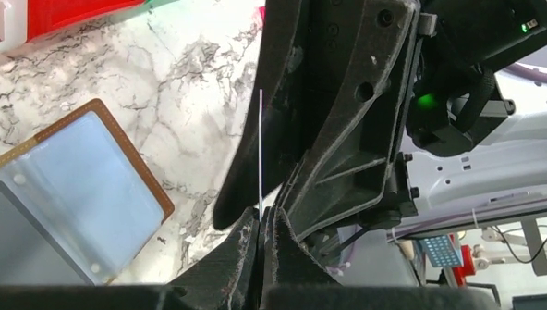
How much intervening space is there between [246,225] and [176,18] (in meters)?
0.349

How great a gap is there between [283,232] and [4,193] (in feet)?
0.602

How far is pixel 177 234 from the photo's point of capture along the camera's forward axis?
1.110 feet

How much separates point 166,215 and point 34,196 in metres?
0.101

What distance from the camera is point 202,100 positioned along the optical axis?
0.417 meters

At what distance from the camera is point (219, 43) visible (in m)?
0.476

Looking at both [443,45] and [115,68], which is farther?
[115,68]

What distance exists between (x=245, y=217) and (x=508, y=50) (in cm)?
21.4

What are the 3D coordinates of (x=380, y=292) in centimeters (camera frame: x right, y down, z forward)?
(0.9, 1.2, 3.3)

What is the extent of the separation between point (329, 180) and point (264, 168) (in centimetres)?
3.3

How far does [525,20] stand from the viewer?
0.720ft

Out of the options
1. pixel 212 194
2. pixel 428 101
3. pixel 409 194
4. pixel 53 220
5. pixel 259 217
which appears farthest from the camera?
pixel 409 194

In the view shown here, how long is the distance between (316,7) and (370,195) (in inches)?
3.92

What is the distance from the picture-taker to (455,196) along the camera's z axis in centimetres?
45.8

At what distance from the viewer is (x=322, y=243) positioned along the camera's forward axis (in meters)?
0.544

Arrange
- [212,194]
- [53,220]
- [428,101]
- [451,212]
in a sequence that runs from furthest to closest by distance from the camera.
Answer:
[451,212] → [212,194] → [428,101] → [53,220]

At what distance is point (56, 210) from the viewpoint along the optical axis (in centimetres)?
24.3

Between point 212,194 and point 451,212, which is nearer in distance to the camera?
point 212,194

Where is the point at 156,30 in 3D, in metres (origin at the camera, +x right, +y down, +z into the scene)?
(-0.110, -0.117, 0.382)

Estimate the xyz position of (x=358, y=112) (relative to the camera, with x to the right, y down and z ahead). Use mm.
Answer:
(37, -19, 175)

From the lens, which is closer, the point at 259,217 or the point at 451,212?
the point at 259,217

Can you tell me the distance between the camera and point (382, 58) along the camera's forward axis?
174 mm

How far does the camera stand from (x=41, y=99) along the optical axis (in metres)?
0.264
